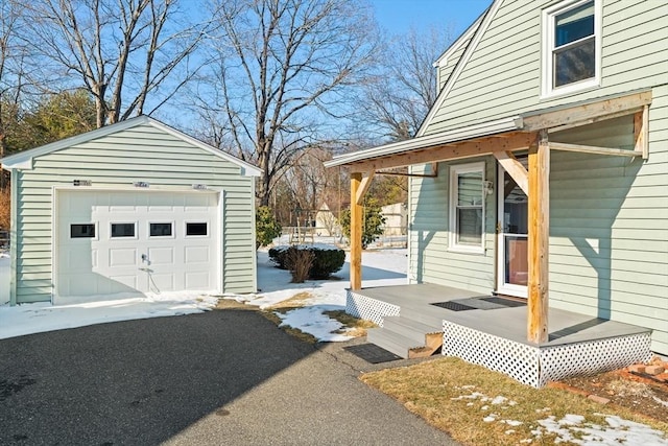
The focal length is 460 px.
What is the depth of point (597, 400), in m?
4.00
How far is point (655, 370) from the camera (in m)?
4.69
